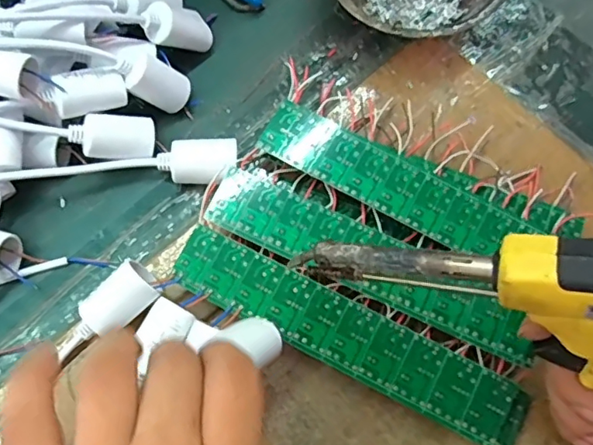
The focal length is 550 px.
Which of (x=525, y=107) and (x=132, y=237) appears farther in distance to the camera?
(x=525, y=107)

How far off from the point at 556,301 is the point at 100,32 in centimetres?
31.7

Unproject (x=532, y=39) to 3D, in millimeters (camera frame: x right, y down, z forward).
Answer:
(172, -135, 419)

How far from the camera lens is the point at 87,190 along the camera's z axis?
374mm

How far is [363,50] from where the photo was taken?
41.2 centimetres

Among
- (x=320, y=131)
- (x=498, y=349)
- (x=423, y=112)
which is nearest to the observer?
(x=498, y=349)

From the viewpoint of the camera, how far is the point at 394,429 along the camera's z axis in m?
0.332

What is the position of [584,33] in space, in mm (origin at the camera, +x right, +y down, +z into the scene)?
(210, -139, 422)

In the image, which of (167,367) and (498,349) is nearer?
(167,367)

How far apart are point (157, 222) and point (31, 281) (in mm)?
89

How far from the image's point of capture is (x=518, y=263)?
0.239 m

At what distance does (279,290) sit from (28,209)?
185mm

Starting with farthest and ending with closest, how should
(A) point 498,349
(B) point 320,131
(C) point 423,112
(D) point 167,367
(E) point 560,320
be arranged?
1. (C) point 423,112
2. (B) point 320,131
3. (A) point 498,349
4. (E) point 560,320
5. (D) point 167,367

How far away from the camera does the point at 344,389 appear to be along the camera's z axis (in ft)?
1.106

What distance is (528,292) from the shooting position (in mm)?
239

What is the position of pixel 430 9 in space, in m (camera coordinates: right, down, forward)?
(0.098, -0.157, 0.414)

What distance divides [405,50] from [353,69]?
0.039 meters

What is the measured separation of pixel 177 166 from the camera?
0.356m

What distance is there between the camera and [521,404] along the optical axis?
32.9 cm

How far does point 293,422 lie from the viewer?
0.331m

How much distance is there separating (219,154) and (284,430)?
6.92 inches

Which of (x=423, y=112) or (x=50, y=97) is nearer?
(x=50, y=97)
